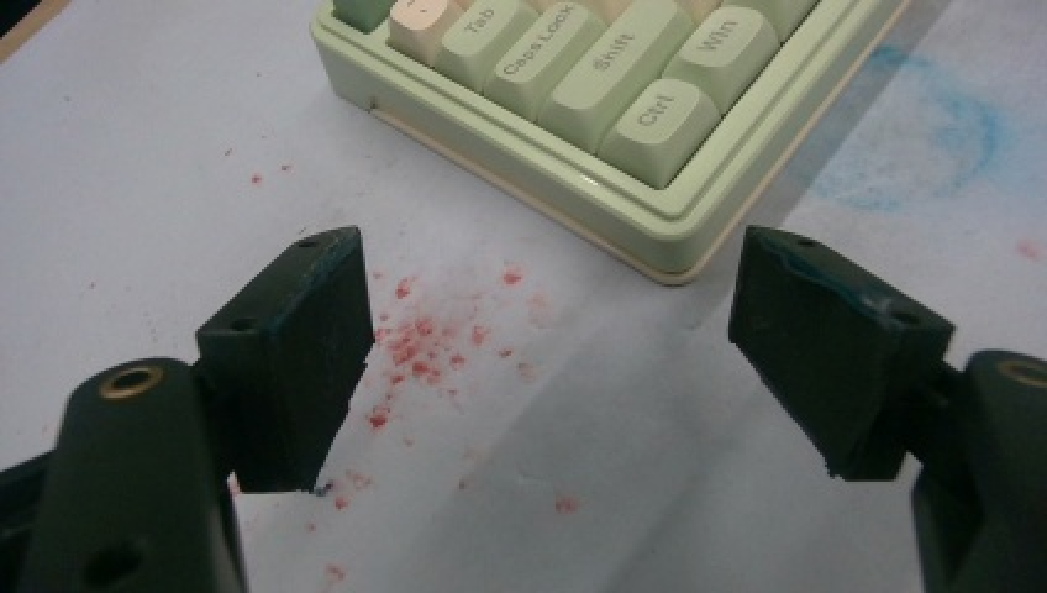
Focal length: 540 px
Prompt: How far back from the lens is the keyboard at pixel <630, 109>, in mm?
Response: Its depth is about 118 mm.

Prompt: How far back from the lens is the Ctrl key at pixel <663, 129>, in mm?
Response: Its depth is about 113 mm.

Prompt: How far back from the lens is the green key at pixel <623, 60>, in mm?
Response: Its depth is about 123 mm.

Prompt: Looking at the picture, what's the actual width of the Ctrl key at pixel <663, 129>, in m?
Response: Maybe 0.023 m.

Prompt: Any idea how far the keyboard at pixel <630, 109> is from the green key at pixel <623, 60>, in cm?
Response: Approximately 1.4 cm.

